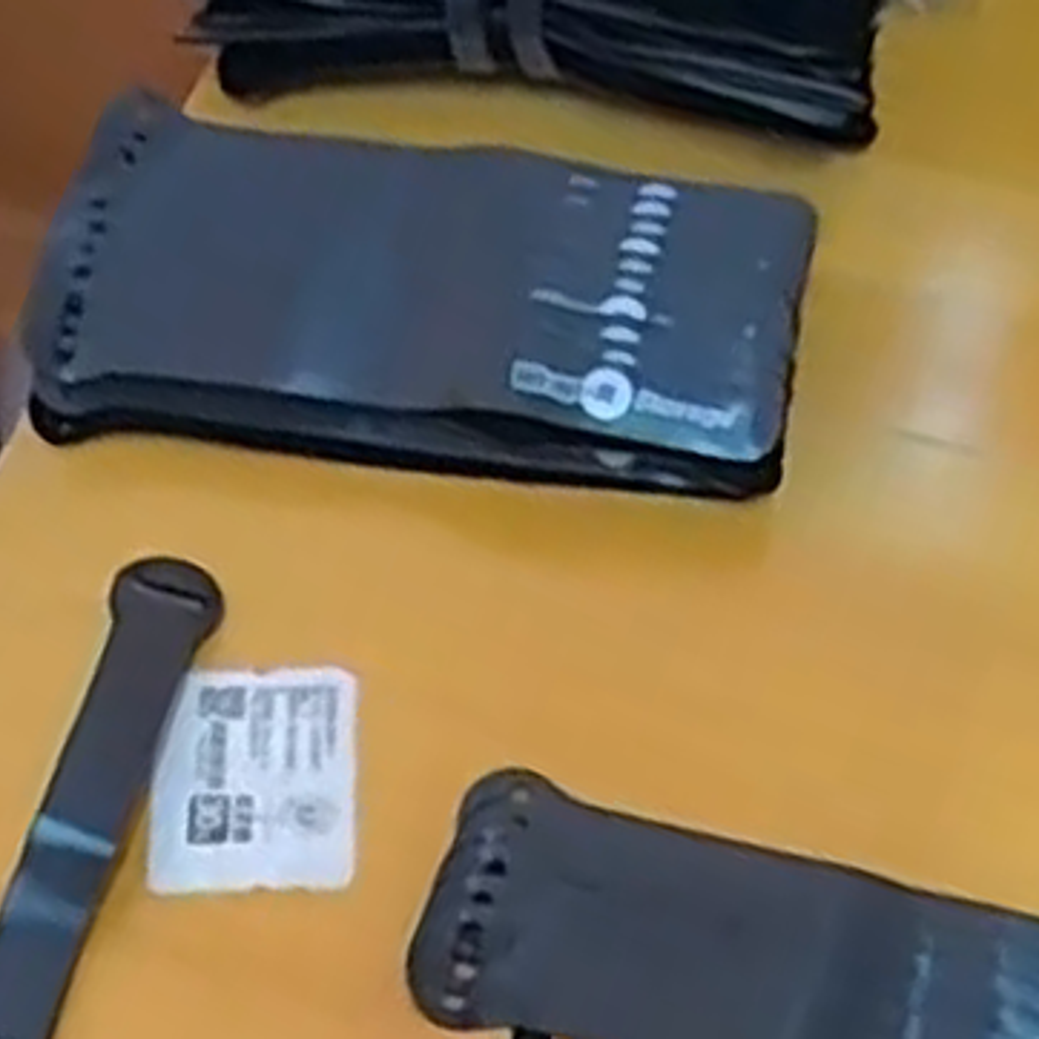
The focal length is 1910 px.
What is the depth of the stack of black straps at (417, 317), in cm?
52.3
